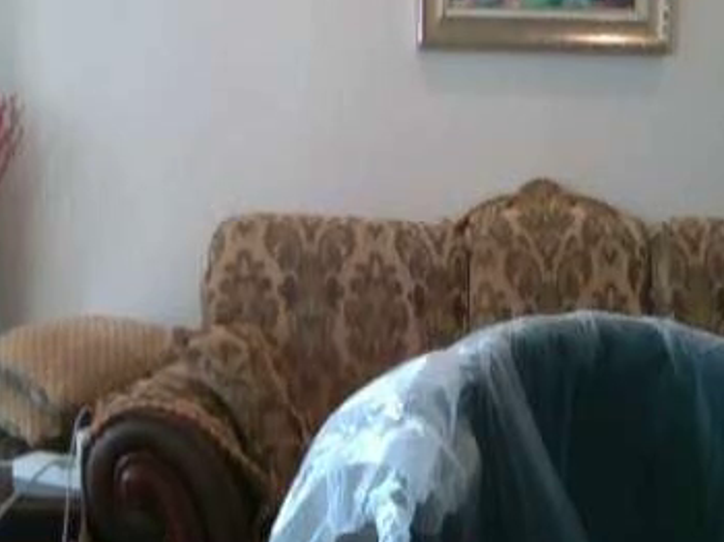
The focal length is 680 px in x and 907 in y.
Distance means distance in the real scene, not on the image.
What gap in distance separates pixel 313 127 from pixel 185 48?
17.85 inches

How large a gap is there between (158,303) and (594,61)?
154.6cm

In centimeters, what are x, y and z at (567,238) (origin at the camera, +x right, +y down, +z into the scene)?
(59.2, -6.9, 196.6)

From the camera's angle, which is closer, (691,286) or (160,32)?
(691,286)

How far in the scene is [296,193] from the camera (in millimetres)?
2207

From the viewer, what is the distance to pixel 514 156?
87.77 inches

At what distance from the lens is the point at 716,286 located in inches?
75.91

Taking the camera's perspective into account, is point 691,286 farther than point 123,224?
No

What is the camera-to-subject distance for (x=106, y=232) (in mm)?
2184

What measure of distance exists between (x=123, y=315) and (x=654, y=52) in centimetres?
185.3

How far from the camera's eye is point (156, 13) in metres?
2.187

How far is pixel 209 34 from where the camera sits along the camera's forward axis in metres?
2.194

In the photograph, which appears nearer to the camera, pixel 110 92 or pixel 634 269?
pixel 634 269

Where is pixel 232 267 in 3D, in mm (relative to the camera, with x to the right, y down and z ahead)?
(-370, -6, 1897)

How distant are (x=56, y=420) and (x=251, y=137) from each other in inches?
36.52

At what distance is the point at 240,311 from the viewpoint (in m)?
1.860

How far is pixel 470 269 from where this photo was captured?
6.431 ft

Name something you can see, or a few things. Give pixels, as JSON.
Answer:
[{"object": "trash bin", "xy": [675, 507]}]
